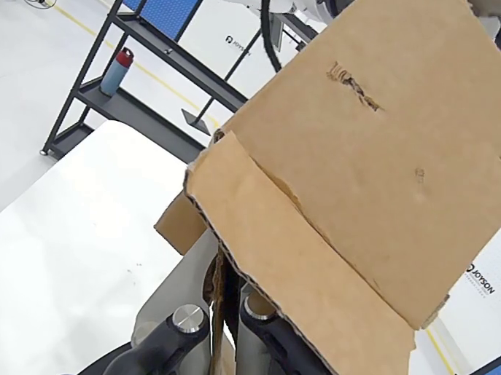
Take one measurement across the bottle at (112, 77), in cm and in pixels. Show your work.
Real span ≈ 20.1 cm
Endpoints: (103, 94), (129, 49)
Span in the image = √((129 - 103)² + (94 - 49)²) = 52 px
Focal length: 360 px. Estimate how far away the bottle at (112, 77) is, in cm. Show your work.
Distance = focal length × real span / span in the image = 360 × 20.1 / 52 = 139.2 cm
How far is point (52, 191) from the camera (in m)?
0.420
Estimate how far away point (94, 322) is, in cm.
34.2
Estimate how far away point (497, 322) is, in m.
2.678
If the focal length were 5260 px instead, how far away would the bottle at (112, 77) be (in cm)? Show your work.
Distance = focal length × real span / span in the image = 5260 × 20.1 / 52 = 2033.2 cm
